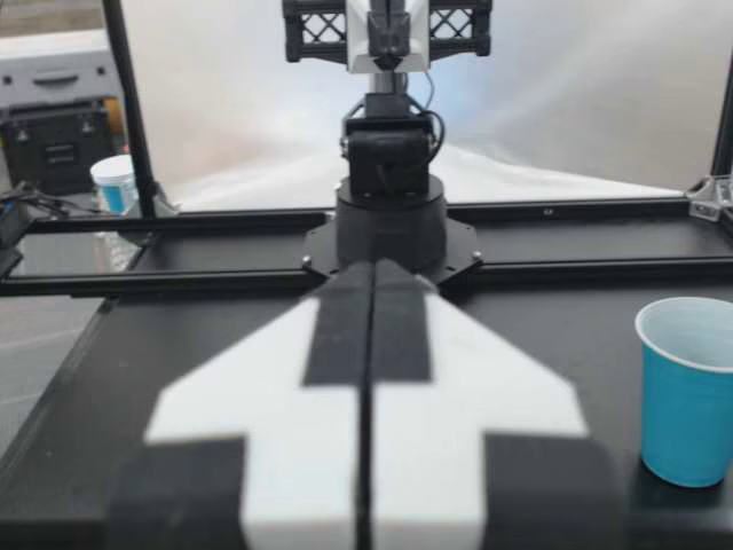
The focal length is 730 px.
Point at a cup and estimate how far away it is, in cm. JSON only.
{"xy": [687, 390], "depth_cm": 49.1}
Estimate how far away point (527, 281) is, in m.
0.821
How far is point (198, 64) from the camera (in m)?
0.939
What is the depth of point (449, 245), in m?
0.845
